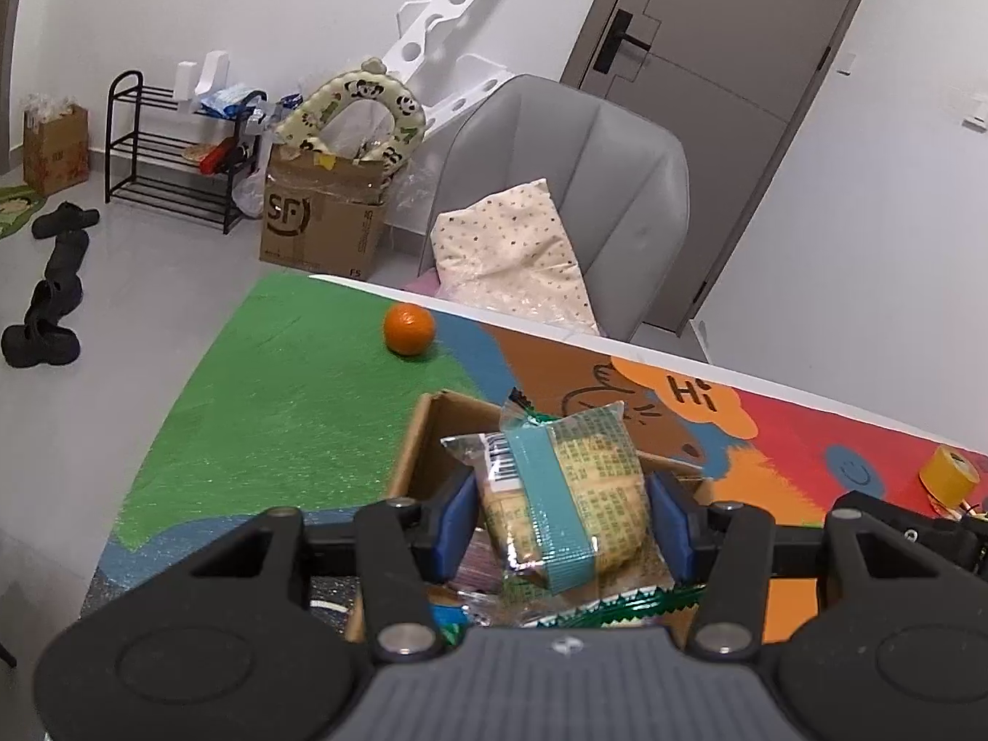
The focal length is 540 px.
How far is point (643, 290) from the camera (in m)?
1.015
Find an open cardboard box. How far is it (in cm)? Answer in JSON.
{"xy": [418, 441], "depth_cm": 23.6}
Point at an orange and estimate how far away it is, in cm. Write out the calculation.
Position in the image: (409, 330)
Edges: (409, 304), (409, 358)
Size in the image = 358 − 304 = 54 px
Physical size ≈ 4.4 cm
Depth = focal length × physical size / size in the image = 540 × 4.4 / 54 = 44.0 cm
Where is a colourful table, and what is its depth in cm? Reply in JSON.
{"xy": [294, 403], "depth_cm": 34.0}
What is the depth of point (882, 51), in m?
1.380
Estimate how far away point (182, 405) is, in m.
0.293
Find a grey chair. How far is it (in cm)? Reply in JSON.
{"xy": [571, 186], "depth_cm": 103.6}
